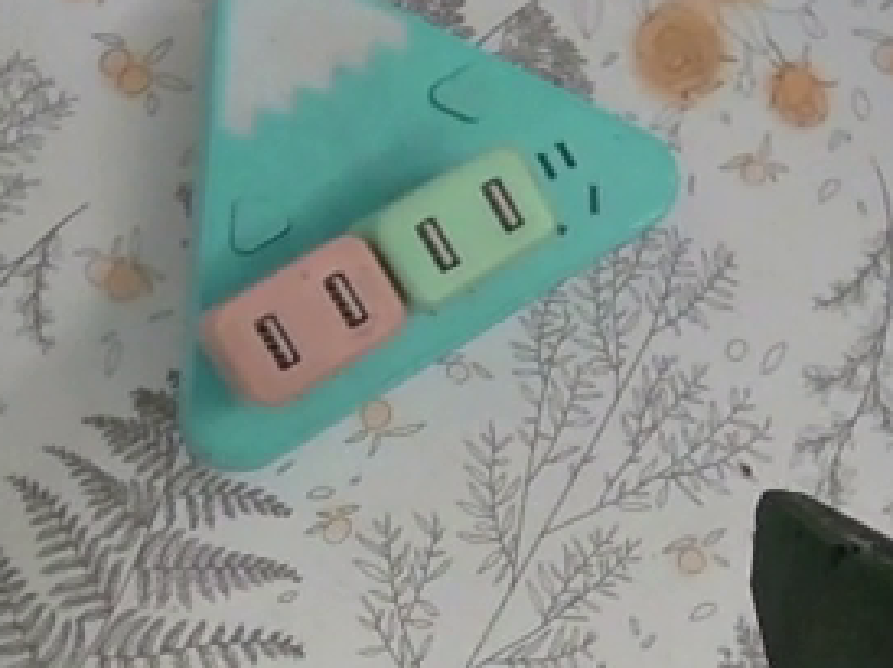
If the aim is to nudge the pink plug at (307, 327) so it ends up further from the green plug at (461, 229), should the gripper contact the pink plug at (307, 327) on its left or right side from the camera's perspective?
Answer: right
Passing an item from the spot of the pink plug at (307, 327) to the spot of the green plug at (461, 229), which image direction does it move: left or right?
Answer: right
